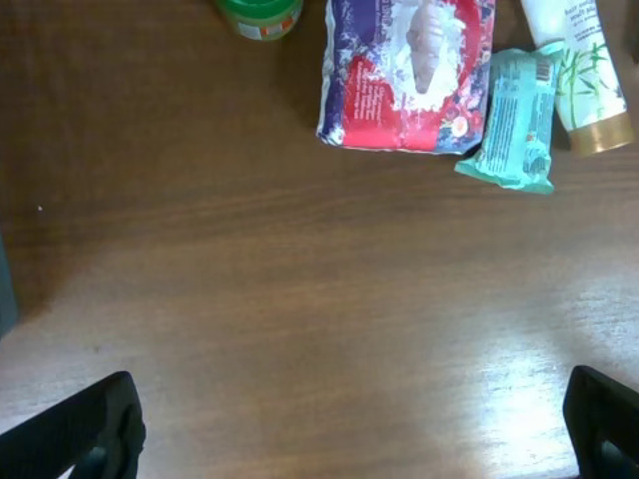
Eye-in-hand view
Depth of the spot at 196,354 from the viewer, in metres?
Approx. 0.403 metres
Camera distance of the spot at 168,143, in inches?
Approx. 14.7 inches
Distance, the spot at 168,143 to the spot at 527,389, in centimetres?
Approx. 41.7 centimetres
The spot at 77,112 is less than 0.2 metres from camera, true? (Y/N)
N
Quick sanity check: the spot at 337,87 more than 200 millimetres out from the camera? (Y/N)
Y
